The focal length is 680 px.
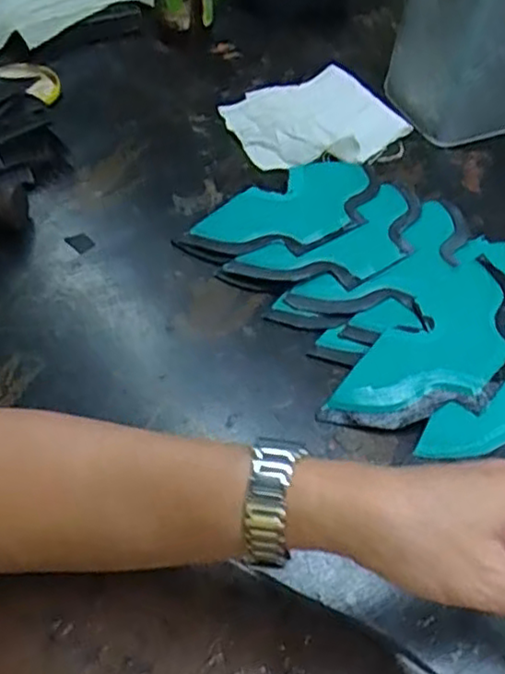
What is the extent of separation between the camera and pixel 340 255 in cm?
51.3

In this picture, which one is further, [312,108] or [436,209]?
[312,108]

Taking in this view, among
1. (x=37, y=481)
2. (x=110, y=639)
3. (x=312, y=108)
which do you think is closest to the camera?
(x=37, y=481)

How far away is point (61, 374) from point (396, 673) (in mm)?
280

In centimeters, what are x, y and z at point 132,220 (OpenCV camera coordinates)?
(-9.8, -9.5, 56.2)

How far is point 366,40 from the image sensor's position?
74.2cm

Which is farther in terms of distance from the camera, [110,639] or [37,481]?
[110,639]

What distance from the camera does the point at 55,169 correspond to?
1.963 ft

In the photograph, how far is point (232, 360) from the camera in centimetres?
47.6

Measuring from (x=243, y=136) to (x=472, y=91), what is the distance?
0.203 meters

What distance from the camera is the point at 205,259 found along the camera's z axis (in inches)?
20.98

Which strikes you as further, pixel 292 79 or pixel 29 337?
pixel 292 79

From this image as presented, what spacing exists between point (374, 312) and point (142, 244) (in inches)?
7.62

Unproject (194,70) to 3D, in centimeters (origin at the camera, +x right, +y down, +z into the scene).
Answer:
(-5.7, -26.6, 68.7)

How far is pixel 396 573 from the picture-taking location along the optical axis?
26.7 centimetres

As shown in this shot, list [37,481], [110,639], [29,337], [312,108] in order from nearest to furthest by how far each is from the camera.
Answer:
[37,481]
[110,639]
[29,337]
[312,108]

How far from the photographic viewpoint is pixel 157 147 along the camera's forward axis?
0.616 meters

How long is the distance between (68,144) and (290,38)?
0.855 feet

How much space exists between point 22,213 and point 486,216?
0.380 metres

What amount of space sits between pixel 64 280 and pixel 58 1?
368 millimetres

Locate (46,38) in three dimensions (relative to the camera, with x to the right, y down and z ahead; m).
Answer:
(-0.213, -0.310, 0.723)

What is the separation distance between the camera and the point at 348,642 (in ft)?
1.117

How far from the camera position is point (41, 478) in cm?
29.8
